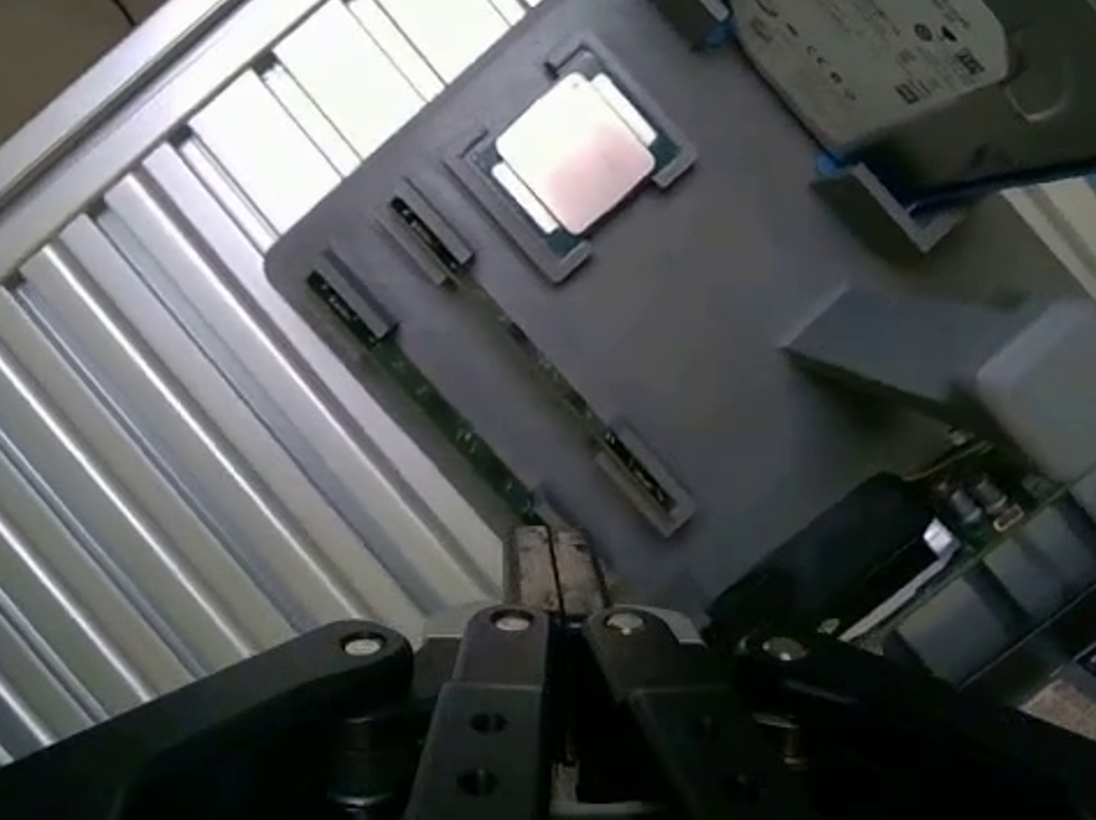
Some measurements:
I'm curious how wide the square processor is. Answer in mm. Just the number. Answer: 44
